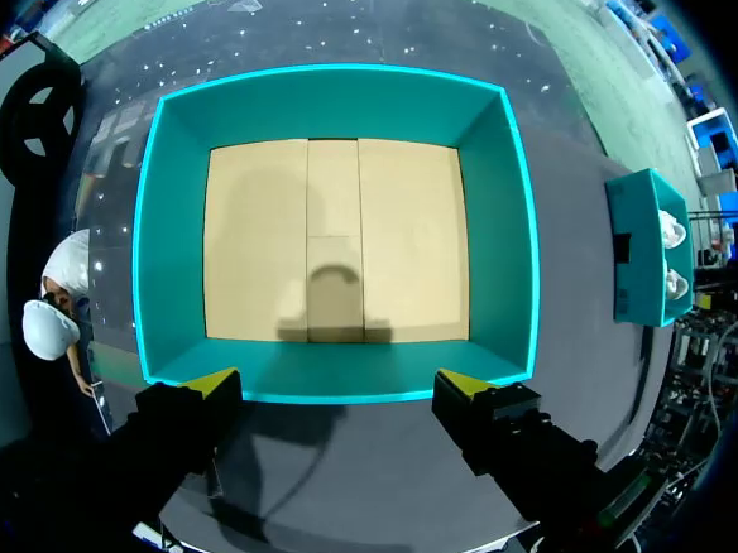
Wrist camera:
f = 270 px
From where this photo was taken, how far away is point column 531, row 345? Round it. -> 21 cm
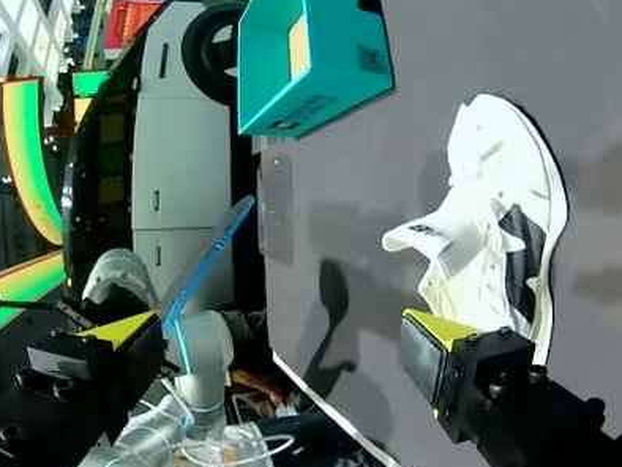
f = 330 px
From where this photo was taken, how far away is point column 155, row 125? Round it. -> 231 cm
